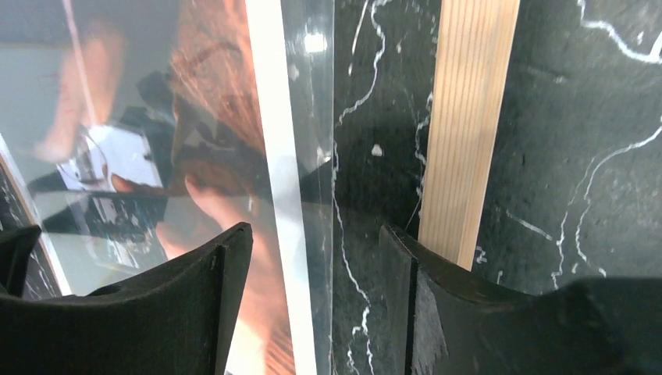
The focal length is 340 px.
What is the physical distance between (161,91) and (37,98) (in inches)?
5.04

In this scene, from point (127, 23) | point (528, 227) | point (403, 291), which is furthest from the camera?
point (127, 23)

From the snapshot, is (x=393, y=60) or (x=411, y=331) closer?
(x=411, y=331)

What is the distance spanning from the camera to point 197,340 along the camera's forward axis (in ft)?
0.29

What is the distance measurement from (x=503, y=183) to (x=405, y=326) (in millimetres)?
63

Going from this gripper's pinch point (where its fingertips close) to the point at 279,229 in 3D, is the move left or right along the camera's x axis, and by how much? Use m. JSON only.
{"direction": "left", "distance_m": 0.019}

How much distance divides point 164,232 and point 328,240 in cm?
12.3

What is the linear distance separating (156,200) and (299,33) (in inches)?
5.70

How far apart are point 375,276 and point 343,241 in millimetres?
23

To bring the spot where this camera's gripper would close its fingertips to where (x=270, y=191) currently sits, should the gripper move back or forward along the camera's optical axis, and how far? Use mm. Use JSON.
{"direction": "forward", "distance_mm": 19}

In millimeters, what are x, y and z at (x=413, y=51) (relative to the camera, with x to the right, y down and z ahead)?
(29, -49, 119)

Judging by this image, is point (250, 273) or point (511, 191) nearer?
point (511, 191)

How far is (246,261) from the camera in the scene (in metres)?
0.14

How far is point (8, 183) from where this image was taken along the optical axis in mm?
312

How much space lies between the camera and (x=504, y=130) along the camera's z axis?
0.12 m

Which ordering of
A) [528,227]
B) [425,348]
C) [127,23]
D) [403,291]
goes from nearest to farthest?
[425,348] < [403,291] < [528,227] < [127,23]

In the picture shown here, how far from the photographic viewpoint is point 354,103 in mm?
136

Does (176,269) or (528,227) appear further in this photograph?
(528,227)

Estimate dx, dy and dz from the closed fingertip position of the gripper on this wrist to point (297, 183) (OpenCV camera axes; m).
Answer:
(-0.008, -0.021, 0.010)

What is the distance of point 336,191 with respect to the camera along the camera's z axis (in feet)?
0.51

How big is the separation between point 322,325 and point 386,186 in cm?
9.8

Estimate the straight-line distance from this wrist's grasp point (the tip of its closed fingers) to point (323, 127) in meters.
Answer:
0.04

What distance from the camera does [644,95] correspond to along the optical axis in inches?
3.82

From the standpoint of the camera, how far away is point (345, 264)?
0.17 metres

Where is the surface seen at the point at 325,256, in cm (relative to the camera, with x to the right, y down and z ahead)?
(-0.3, 3.3, 17.3)

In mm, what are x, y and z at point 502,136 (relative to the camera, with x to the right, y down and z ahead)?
(60, -19, 118)

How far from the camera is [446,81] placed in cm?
10.0
